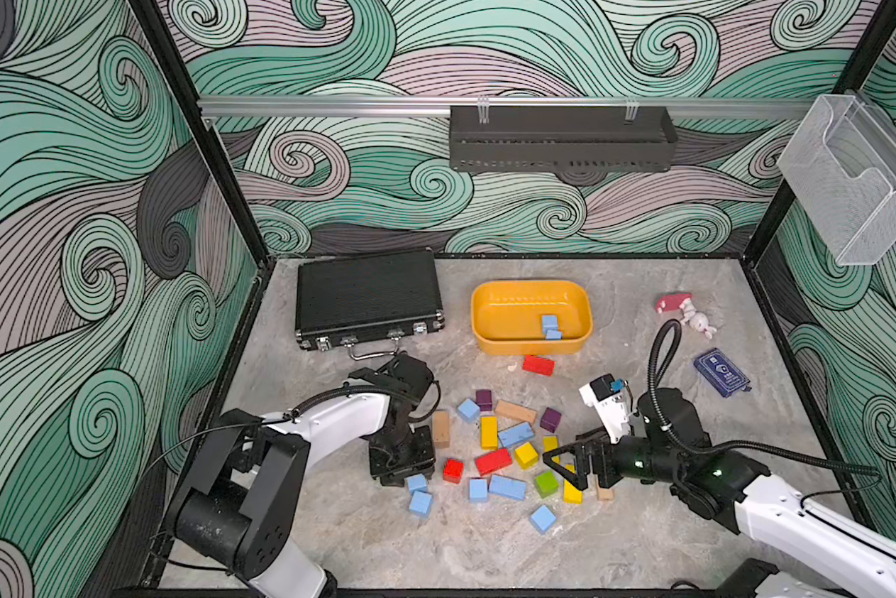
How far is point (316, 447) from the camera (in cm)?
51.8
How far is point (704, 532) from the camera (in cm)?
83.6
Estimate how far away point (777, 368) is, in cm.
103.9
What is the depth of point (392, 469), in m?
0.794
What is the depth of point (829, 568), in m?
0.496
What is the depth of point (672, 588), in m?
0.760
